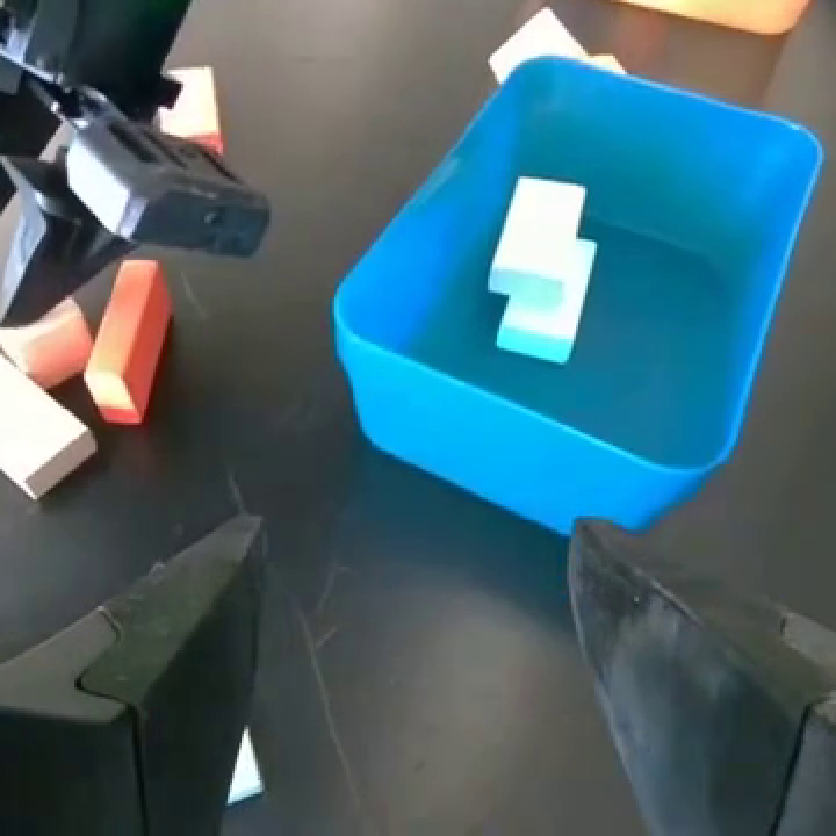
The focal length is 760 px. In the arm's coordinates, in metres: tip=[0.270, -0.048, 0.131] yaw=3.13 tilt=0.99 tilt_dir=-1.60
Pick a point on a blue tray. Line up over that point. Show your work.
Blue tray: at (412, 384)
Going straight down, the gripper lands at: (388, 767)
Offset right in the picture ≈ 0.008 m
Offset up in the picture ≈ 0.097 m
Picture right, in the arm's axes = (cos(yaw), sin(yaw)) = (cos(3.13), sin(3.13)) = (-1.000, 0.012)
Picture up, in the arm's axes = (-sin(yaw), cos(yaw)) = (-0.012, -1.000)
Move = offset right * picture right + offset up * picture up = 0.008 * (-1.000, 0.012) + 0.097 * (-0.012, -1.000) = (-0.009, -0.097) m
Goal = tip + move = (0.270, -0.048) + (-0.009, -0.097) = (0.261, -0.145) m
Length of the move = sqrt((-0.009)^2 + (-0.097)^2) = 0.097 m
Lined up already (within 0.02 m)? 0.097 >= 0.02, so no
